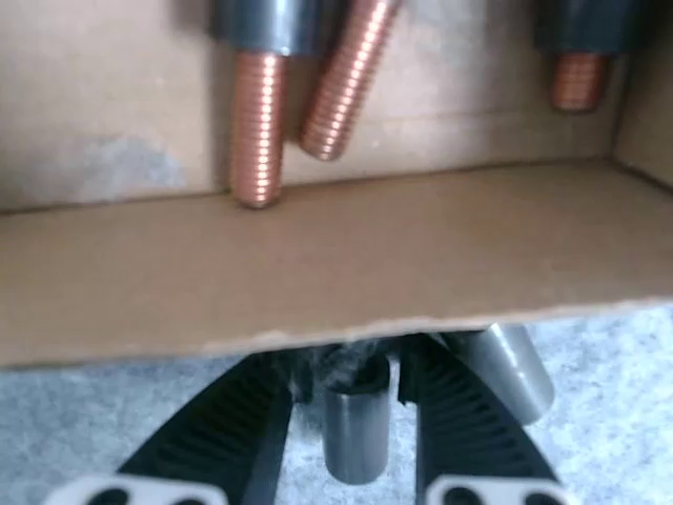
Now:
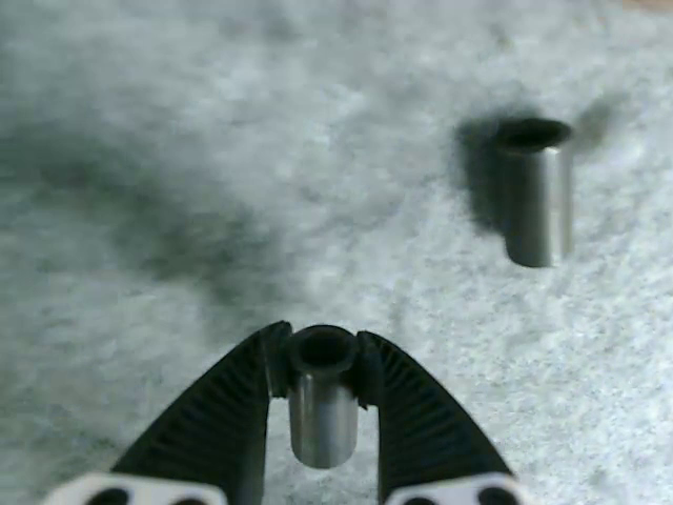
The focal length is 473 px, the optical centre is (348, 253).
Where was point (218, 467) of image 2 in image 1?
on the gripper
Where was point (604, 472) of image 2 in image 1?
out of view
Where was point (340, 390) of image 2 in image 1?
moved
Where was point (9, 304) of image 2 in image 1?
out of view
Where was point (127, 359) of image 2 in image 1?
out of view
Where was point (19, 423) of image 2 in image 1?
out of view
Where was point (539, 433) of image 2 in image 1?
out of view
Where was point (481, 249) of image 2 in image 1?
hidden
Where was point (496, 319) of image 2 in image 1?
hidden
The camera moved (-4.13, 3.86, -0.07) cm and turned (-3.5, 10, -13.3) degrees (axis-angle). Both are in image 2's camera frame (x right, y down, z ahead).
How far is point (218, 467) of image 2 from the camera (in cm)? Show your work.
In image 1: it moves with the camera, so can't triangulate
Depth ≈ 7.9 cm
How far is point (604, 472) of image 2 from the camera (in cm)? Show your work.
In image 1: out of view, so can't triangulate
Depth ≈ 20.9 cm
